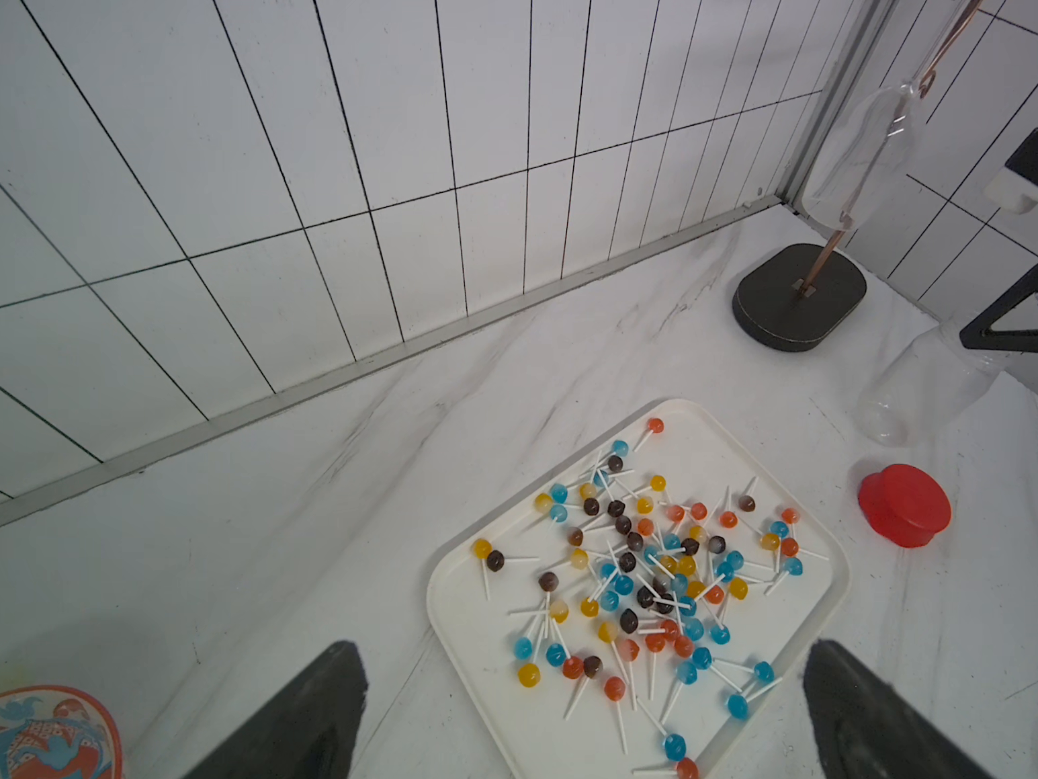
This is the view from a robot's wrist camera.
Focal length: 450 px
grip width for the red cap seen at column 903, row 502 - 72 mm.
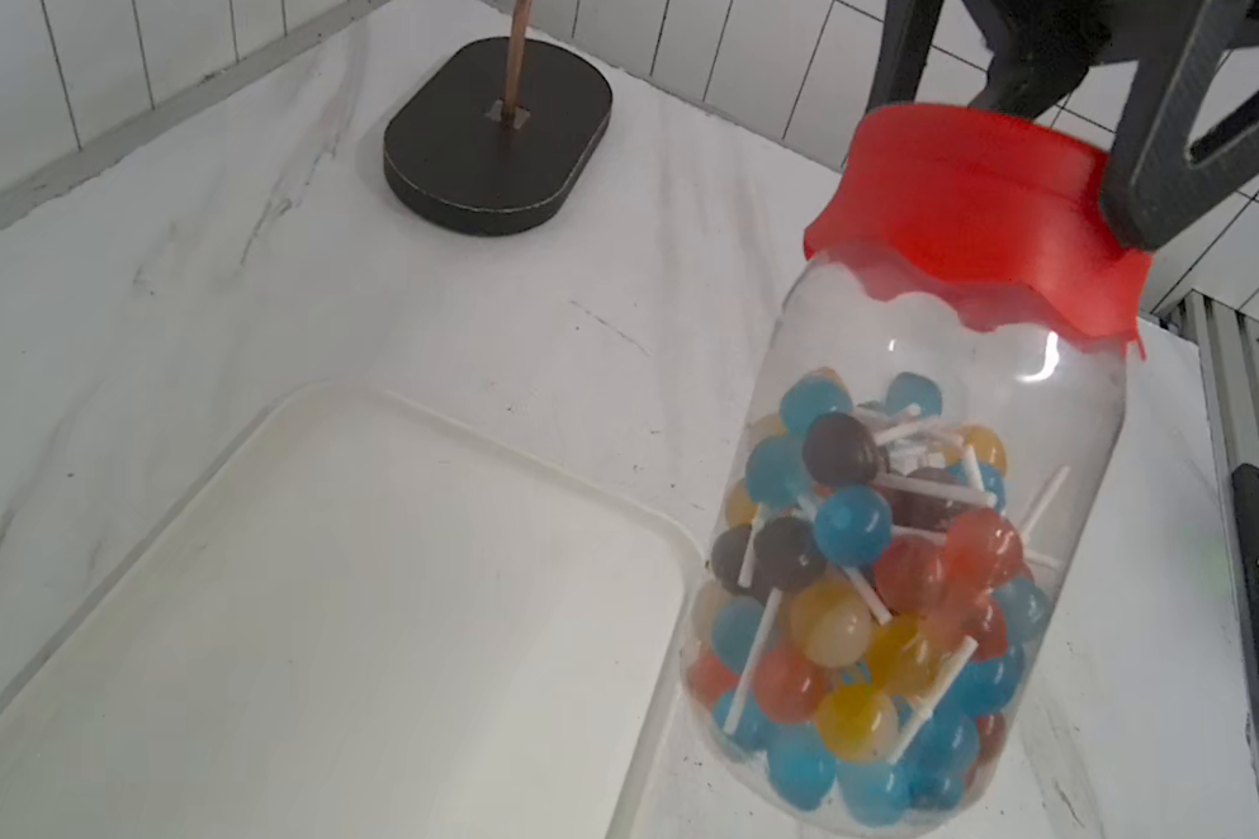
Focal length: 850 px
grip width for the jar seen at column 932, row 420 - 67 mm.
